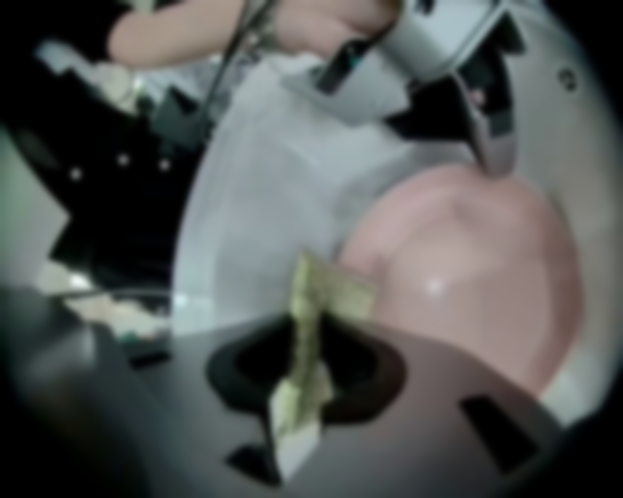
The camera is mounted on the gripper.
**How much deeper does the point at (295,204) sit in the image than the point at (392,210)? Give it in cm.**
4.6

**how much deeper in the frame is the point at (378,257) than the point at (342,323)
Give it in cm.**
6.2

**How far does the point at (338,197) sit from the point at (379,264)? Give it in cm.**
10.0

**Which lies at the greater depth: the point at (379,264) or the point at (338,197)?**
point at (338,197)

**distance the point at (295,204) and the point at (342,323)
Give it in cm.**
14.2

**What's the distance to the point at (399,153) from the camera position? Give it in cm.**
14.7

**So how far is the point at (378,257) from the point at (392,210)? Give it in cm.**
5.0

